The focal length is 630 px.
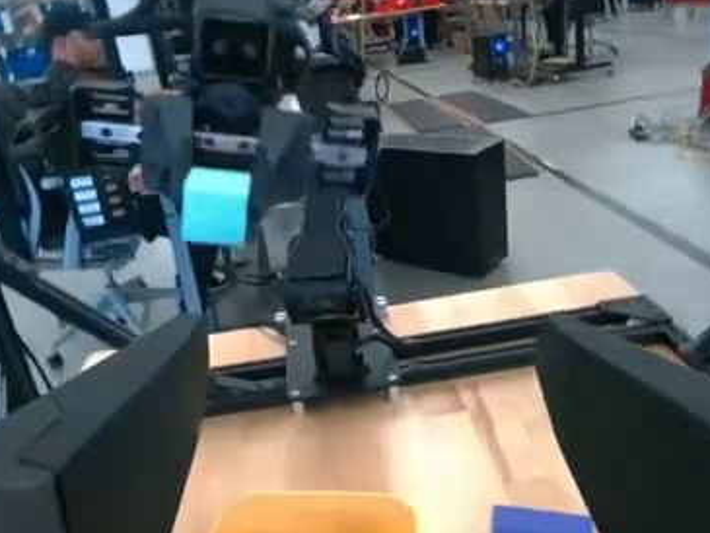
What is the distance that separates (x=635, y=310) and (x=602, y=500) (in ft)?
2.385

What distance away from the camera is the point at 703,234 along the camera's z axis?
2873mm

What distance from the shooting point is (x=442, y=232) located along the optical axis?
2.645 metres

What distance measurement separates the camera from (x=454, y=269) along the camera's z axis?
2674 millimetres

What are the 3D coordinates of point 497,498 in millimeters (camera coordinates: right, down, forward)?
(120, 198, 551)

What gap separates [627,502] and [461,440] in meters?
0.556

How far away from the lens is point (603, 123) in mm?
4756

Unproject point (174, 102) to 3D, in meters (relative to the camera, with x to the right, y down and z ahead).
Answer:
(-0.107, -0.096, 0.358)

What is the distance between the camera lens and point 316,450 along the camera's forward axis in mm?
629

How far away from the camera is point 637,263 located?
8.788 ft

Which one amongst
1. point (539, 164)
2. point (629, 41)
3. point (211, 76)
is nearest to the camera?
point (211, 76)

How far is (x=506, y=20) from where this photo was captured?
18.640 ft

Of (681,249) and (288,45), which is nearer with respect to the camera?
(288,45)

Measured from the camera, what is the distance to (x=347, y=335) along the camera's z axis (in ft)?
2.274

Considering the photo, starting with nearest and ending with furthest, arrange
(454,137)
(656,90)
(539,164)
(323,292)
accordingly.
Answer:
(323,292)
(454,137)
(539,164)
(656,90)

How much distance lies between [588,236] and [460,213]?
767 millimetres

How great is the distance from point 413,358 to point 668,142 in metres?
4.026

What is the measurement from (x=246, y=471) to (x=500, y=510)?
0.241 metres

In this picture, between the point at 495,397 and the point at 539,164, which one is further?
the point at 539,164

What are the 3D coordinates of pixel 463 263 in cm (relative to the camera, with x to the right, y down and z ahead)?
(44.6, -1.4, 264.1)

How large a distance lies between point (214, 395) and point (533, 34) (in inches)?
224.49

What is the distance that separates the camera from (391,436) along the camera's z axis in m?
0.636

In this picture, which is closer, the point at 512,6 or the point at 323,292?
the point at 323,292
